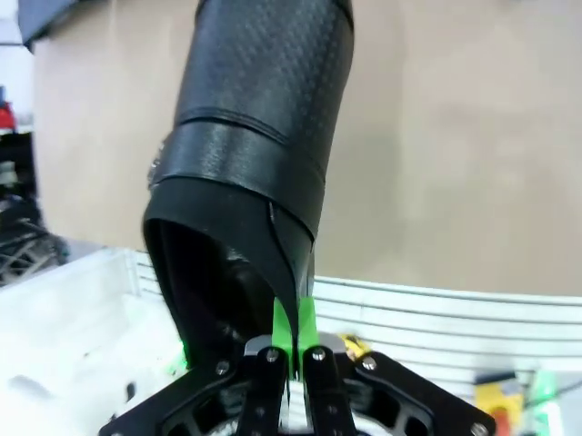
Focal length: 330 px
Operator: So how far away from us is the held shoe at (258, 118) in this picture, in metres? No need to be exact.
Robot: Roughly 0.10 metres.
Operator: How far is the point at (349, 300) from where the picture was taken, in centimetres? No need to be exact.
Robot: The camera is 48 centimetres from the point at (349, 300).
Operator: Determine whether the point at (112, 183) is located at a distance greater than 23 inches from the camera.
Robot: nope
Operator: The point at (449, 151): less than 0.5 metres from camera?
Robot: yep
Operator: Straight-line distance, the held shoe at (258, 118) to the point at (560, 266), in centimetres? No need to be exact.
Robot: Roughly 29 centimetres in a straight line.
